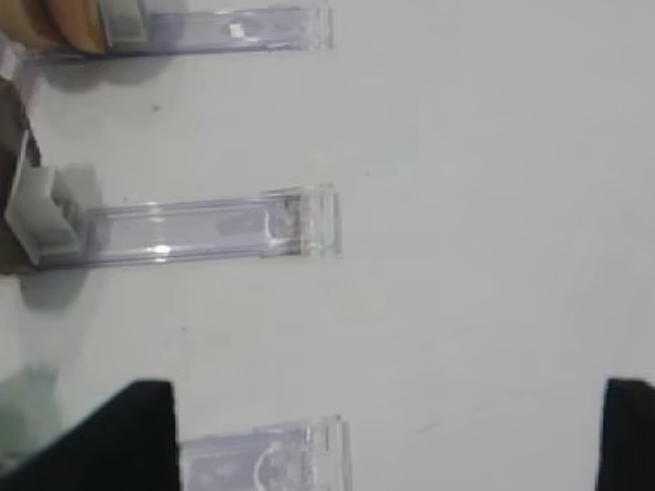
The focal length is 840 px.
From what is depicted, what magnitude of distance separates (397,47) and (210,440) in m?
0.25

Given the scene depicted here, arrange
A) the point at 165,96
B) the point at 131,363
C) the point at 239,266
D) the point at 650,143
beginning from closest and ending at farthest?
the point at 131,363 < the point at 239,266 < the point at 650,143 < the point at 165,96

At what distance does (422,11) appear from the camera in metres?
0.50

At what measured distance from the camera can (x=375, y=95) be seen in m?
0.46

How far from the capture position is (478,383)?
346 millimetres

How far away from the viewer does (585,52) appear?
1.531 ft

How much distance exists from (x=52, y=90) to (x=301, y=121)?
141 millimetres

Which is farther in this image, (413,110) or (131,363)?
(413,110)

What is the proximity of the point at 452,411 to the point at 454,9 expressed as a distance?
264mm

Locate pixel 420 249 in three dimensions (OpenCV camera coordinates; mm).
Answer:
(44, 2, 391)

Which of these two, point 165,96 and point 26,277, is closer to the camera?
point 26,277

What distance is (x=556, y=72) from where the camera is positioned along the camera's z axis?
1.504 feet

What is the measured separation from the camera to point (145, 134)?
0.45 metres

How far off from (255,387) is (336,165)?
0.425 feet

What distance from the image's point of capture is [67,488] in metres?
0.09

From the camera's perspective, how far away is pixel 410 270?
38.4 centimetres

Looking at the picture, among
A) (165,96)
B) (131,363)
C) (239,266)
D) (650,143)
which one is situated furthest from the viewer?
(165,96)

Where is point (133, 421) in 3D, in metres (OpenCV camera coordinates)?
(-0.023, 0.021, 0.104)

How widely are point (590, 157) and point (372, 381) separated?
168 mm

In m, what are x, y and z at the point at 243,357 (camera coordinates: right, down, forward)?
(-0.036, 0.048, 0.363)

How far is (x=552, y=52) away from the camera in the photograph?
1.538 feet

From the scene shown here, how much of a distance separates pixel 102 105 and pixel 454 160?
0.635ft
